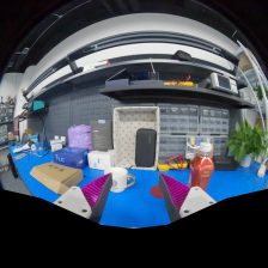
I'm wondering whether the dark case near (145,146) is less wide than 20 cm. Yes
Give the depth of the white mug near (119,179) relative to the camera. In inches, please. 13.3 in
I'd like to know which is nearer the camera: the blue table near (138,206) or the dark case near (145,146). The blue table
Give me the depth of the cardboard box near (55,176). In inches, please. 11.5 in
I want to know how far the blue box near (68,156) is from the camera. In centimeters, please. 46.7 cm
